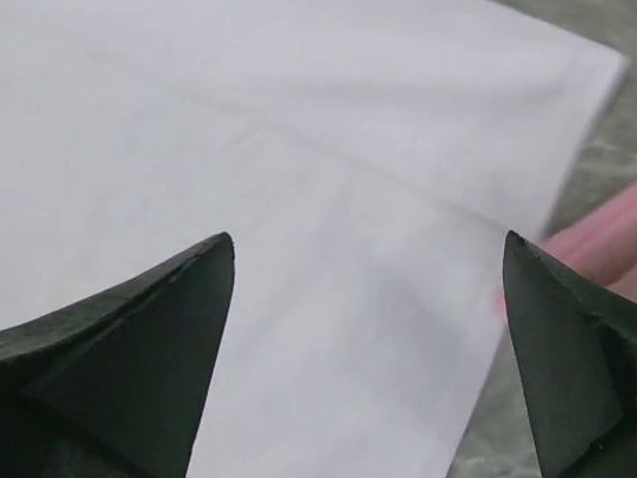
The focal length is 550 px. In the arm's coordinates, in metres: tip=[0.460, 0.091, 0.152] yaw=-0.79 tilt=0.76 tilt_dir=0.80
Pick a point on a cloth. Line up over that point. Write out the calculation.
Cloth: pixel (172, 68)
Spot straight below the gripper: (384, 184)
Offset right in the image ≈ -0.108 m
Offset up in the image ≈ 0.061 m
Image right, in the arm's axes = (cos(yaw), sin(yaw)) = (cos(-0.79), sin(-0.79)) = (0.704, -0.710)
Image up, in the arm's axes = (-sin(yaw), cos(yaw)) = (0.710, 0.704)
Move = offset right * image right + offset up * image up = -0.108 * (0.704, -0.710) + 0.061 * (0.710, 0.704) = (-0.033, 0.120) m
New position = tip + move = (0.460, 0.091) + (-0.033, 0.120) = (0.427, 0.211) m
Length of the move = sqrt((-0.033)^2 + 0.120^2) = 0.124 m
Lined up before the move (within 0.02 m)? 0.124 >= 0.02, so no
